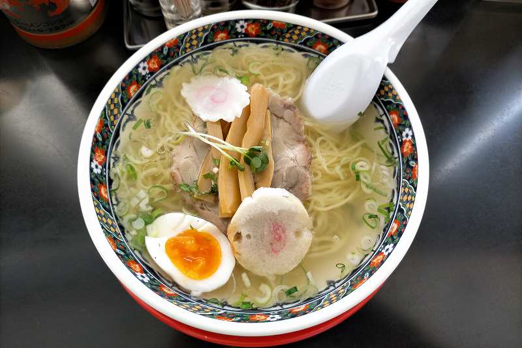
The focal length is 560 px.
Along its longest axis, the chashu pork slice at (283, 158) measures nine centimetres.
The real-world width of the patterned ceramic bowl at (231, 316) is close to twenty-one centimetres.
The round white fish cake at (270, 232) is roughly five centimetres across.
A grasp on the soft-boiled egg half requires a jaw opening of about four centimetres.
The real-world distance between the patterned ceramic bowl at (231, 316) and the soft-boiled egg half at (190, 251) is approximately five centimetres.
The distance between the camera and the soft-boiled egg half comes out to thirty-four centimetres.
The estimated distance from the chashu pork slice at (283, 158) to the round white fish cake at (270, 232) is six centimetres.
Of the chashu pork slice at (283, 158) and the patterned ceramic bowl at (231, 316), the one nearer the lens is the patterned ceramic bowl.
